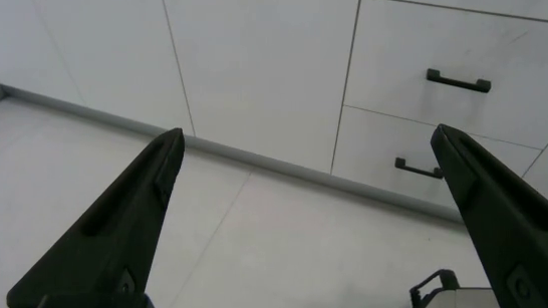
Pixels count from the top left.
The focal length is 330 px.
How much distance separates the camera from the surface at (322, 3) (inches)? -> 22.0
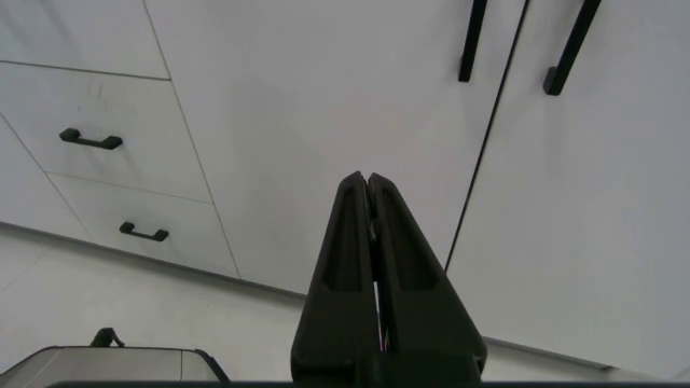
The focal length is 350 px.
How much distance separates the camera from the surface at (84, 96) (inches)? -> 19.8
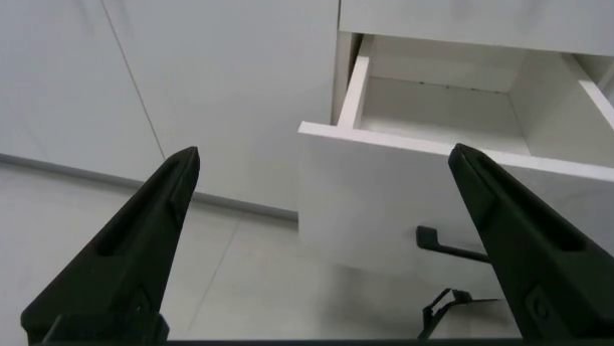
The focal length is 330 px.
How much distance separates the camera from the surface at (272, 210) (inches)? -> 33.6
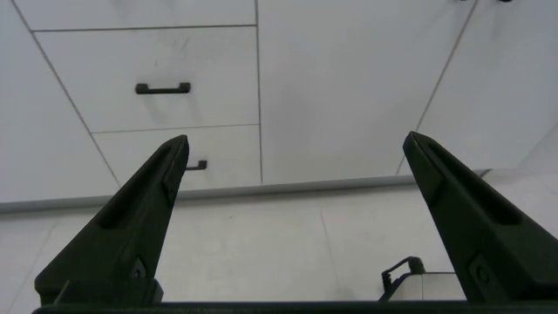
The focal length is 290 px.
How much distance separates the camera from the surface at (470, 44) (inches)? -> 21.6
